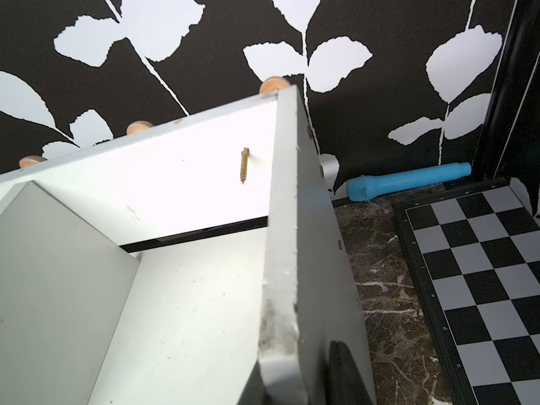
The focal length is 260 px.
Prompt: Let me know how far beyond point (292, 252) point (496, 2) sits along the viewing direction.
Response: about 8.4 inches

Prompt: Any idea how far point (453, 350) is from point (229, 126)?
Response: about 13.7 inches

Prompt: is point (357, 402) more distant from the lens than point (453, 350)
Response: no

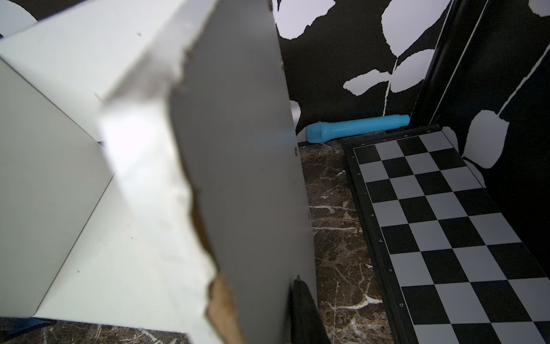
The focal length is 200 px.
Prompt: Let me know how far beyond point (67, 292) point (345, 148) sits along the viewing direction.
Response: about 10.5 inches

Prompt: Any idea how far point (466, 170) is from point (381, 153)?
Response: about 4.9 inches

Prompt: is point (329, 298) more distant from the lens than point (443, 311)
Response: yes

